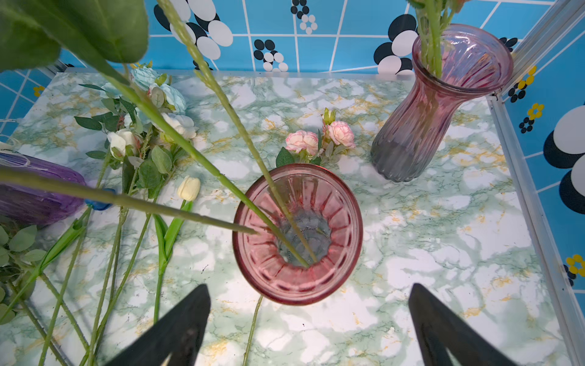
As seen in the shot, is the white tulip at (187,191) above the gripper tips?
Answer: yes
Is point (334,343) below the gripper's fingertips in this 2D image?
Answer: yes
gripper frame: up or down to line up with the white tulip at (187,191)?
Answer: down
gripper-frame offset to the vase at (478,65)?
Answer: right 193 mm, up 92 mm, forward 196 mm
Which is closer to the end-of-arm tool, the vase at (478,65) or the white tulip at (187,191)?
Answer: the vase
